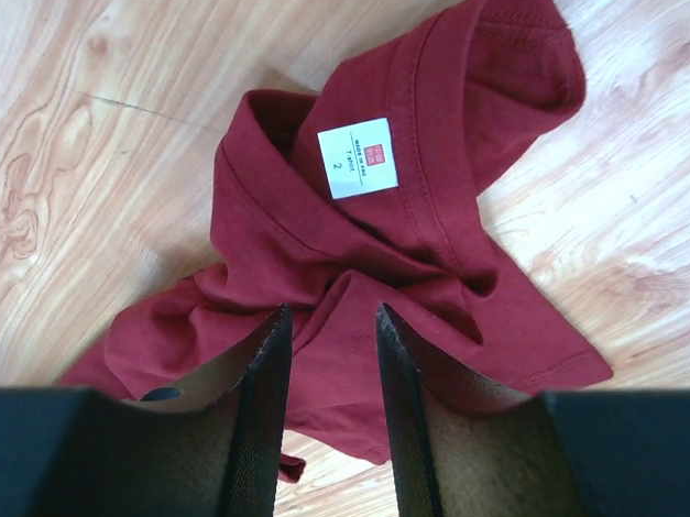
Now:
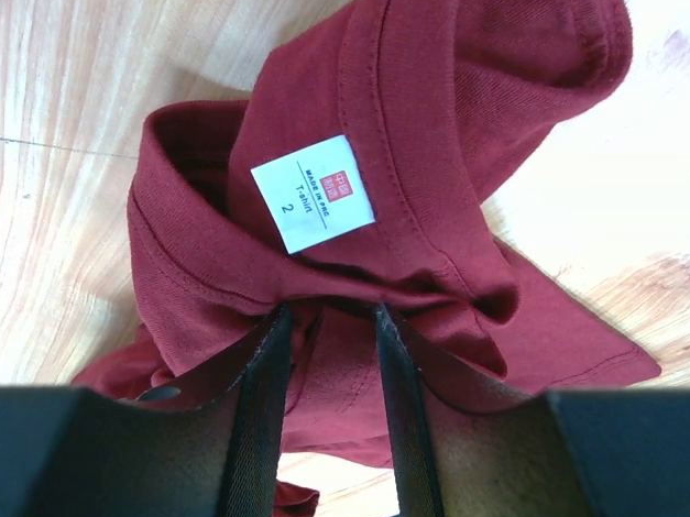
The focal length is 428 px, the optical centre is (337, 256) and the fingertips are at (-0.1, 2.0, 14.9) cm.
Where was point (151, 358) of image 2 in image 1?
[190, 297]
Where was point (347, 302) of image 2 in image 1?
[365, 257]
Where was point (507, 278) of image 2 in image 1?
[490, 262]
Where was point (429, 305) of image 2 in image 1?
[427, 275]
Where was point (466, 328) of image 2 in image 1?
[454, 300]
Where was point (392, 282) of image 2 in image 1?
[401, 248]
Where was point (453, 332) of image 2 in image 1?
[444, 303]
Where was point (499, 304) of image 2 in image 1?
[481, 283]
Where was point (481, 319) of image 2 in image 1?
[466, 292]
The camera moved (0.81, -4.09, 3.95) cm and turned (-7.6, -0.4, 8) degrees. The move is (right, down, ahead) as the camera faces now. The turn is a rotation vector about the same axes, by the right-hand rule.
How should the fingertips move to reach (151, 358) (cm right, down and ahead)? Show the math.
Same point in image 1: (190, 297)
Lens distortion: small
Without the rotation = (190, 297) rotated by (7.6, 0.4, -8) degrees = (197, 260)
Parallax in y = 260 − 358 = -98 px
Pixels from centre = 260 − 256 = 4 px
Depth = (focal length × move down − pixels from centre × move ahead) / parallax = (428 × (-4.09) − 4 × 3.95) / (-98) = (-1750.52 − 15.8) / (-98) = -1766.32 / (-98) = 18.0 cm
Right of the camera = (x − centre x) × depth / focal length = (151 − 337) × 18.0 / 428 = -7.8 cm
Down from the camera = (y − centre y) × depth / focal length = (358 − 256) × 18.0 / 428 = 4.3 cm
From the fingertips = (right, down, depth) − fingertips = (-7.8, 4.3, 18.0) − (-0.1, 2.0, 14.9) = (-7.7, 2.3, 3.1) cm
Between the fingers? no
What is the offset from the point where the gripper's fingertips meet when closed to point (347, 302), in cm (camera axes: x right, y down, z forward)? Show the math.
Same point in image 1: (365, 257)
Lens distortion: small
Without the rotation = (365, 257) rotated by (7.6, 0.4, -8) degrees = (364, 196)
Parallax in y = 196 − 302 = -106 px
Pixels from centre = 196 − 256 = -60 px
Depth = (focal length × move down − pixels from centre × move ahead) / parallax = (428 × (-4.09) − (-60) × 3.95) / (-106) = (-1750.52 − (-237)) / (-106) = -1513.52 / (-106) = 14.3 cm
Right of the camera = (x − centre x) × depth / focal length = (347 − 337) × 14.3 / 428 = 0.3 cm
Down from the camera = (y − centre y) × depth / focal length = (302 − 256) × 14.3 / 428 = 1.5 cm
From the fingertips = (right, down, depth) − fingertips = (0.3, 1.5, 14.3) − (-0.1, 2.0, 14.9) = (0.4, -0.5, -0.6) cm
Between the fingers? yes
